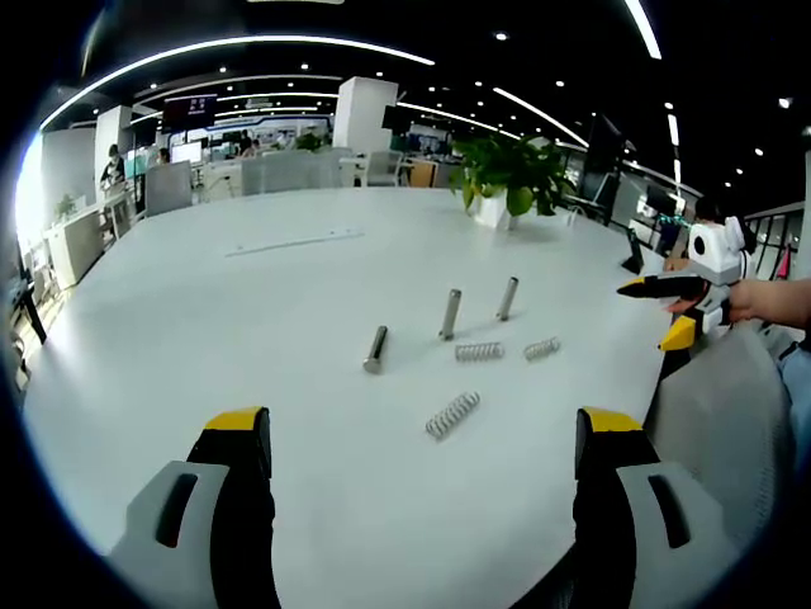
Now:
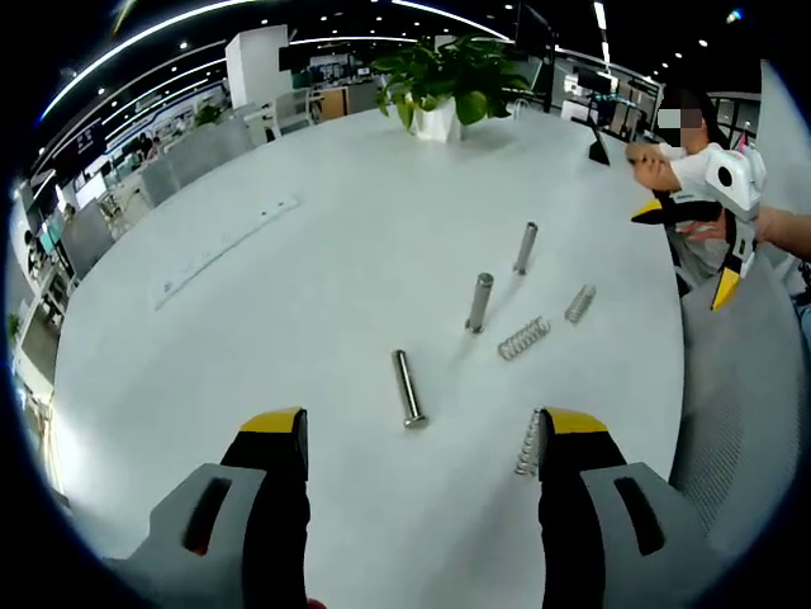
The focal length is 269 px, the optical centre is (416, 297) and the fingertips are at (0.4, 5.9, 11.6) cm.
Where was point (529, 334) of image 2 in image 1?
[484, 349]
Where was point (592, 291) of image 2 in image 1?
[557, 345]
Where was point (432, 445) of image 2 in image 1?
[378, 386]
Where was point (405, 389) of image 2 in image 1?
[377, 347]
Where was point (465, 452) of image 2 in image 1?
[398, 399]
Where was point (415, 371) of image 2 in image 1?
[388, 340]
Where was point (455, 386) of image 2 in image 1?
[413, 363]
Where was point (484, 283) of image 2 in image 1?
[454, 294]
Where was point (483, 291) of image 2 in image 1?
[453, 301]
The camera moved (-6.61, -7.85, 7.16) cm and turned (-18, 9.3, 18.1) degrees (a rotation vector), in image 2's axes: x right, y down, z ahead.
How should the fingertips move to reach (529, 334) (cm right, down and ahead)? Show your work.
Match in image 1: (484, 349)
Lens distortion: small
Corrected for the turn = (484, 349) rotated by (18, -9.3, -18.1) degrees = (439, 248)
Disparity in x = 439 - 529 = -90 px
Pixels from centre = 439 - 416 = 23 px
Depth = (focal length * move right - pixels from centre * move ahead) / disparity = (269 * (-6.61) - 23 * 7.16) / (-90) = (-1778.09 - 164.68) / (-90) = -1942.77 / (-90) = 21.6 cm
Right of the camera ~ 9.8 cm
Down from the camera ~ 3.2 cm
Offset = (right, down, depth) - fingertips = (9.8, 3.2, 21.6) - (0.4, 5.9, 11.6) = (9.4, -2.7, 10.0) cm
Between the fingers? no
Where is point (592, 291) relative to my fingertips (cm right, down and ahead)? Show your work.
Match in image 1: (557, 345)
Lens distortion: too large to triangulate
Estimated depth ~ 23.4 cm
Right of the camera ~ 18.2 cm
Down from the camera ~ -0.6 cm
Offset = (right, down, depth) - fingertips = (18.2, -0.6, 23.4) - (0.4, 5.9, 11.6) = (17.8, -6.5, 11.8) cm
Between the fingers? no
